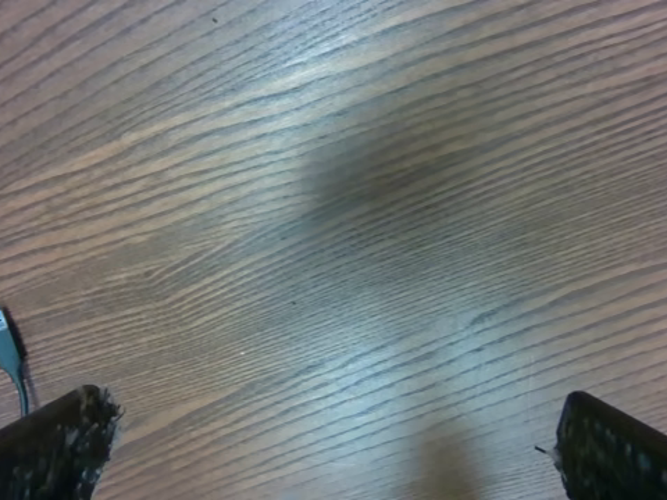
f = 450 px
**Distance of the spot at <517, 392> from the lens? Round it.**
~28 cm

**Distance of the spot at <296, 340> from the lens? Round it.**
~27 cm

**What depth would a depth sensor at the camera report for the spot at <125, 139>? Round it.**
~24 cm

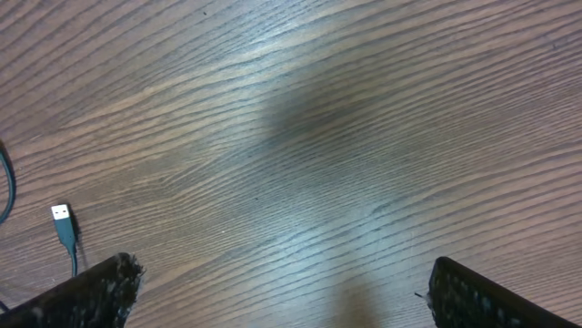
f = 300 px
**Distance of the spot at <45, 240> from the lens? Round it.**
~29 cm

**Distance of the spot at <542, 219> from the lens? Round it.**
~26 cm

**What depth would a depth sensor at the camera report for the spot at <177, 289>? Round it.**
~30 cm

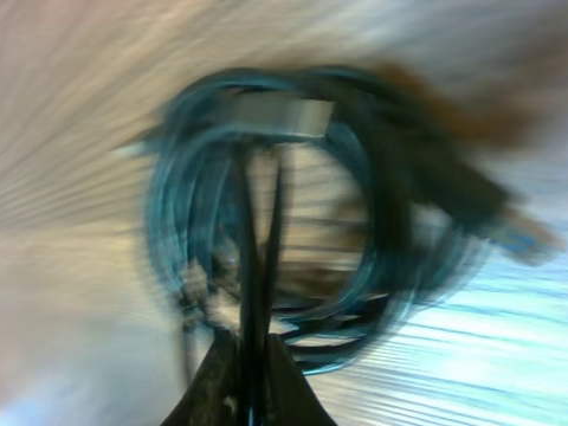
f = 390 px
**Distance of the spot at <562, 339> from the lens? Round it.**
~12 cm

**Distance of the spot at <253, 128> from the lens? Round it.**
~14 cm

**What depth would a depth sensor at the camera report for the spot at <30, 184>? Round it.**
~22 cm

